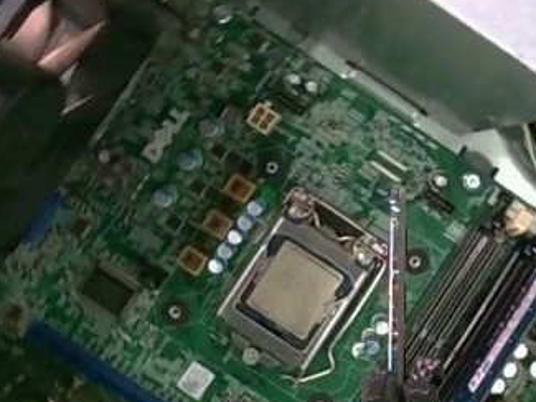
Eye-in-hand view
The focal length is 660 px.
> How long is the CPU socket at pixel (312, 267) in actual size? No need to be exact. Say it as you would aloud.
sixty-seven millimetres
> Could you tell me the width of the CPU socket at pixel (312, 267)? No need to be exact. Say it as you would aloud.
forty-six millimetres
> how far away is the CPU socket at pixel (312, 267) from the camera in this shot
No need to be exact. Say it as you would aloud.
two hundred eighty millimetres
